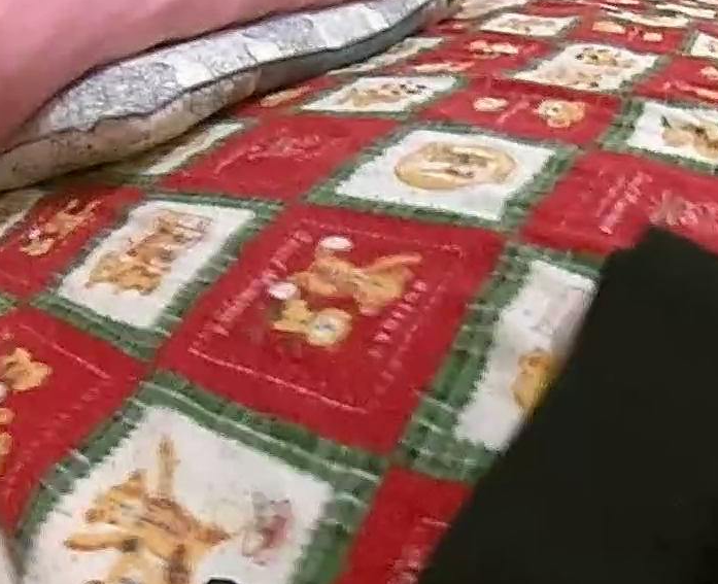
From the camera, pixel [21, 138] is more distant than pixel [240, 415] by sixteen centimetres.
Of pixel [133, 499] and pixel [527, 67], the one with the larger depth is pixel [527, 67].
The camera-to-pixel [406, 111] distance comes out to thirty-four centimetres.
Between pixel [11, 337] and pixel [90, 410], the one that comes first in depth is pixel [90, 410].
